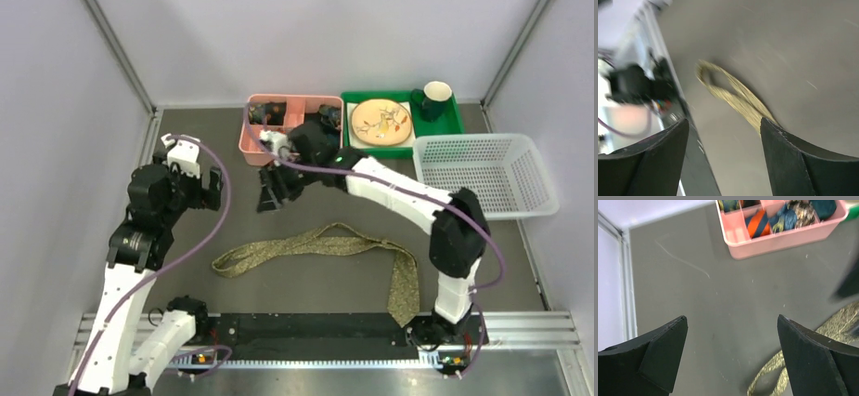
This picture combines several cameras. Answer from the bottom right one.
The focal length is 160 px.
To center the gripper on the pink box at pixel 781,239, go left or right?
right
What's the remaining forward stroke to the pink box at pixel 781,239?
0.296m
